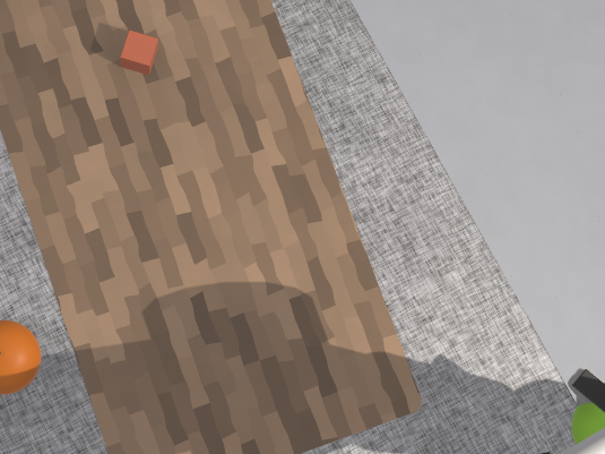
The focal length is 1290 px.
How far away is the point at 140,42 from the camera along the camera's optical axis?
45.51 inches

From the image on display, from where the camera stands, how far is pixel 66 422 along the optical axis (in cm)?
110.6

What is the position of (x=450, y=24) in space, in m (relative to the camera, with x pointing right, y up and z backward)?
(0.222, 0.304, -1.955)

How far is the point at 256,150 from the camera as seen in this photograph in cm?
117.6

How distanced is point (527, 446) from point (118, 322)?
0.378 meters

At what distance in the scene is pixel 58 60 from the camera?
1.172 metres

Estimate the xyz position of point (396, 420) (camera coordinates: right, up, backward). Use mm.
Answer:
(83, -170, -1141)

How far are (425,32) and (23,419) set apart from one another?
1.051 m

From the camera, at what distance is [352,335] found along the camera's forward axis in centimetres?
115.1

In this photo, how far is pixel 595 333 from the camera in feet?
6.171

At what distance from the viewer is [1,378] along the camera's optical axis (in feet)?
3.464

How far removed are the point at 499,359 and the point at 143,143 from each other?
37.4 centimetres

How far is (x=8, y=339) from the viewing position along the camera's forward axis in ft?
3.476
